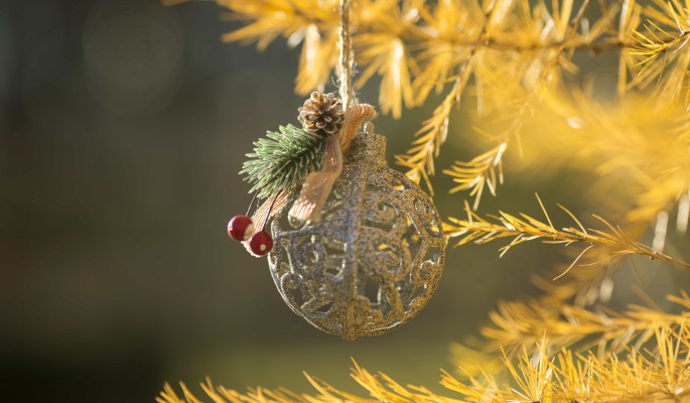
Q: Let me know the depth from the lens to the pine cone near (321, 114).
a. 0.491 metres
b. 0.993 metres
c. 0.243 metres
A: a.
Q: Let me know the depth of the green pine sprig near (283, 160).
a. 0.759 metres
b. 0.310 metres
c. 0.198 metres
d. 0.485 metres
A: d.
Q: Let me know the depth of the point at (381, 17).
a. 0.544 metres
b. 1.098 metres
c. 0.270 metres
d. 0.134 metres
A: a.
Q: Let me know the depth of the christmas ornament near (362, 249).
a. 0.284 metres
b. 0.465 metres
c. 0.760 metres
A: b.
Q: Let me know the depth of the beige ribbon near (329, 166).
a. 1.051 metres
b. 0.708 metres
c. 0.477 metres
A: c.
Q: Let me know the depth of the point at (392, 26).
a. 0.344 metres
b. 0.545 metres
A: b.
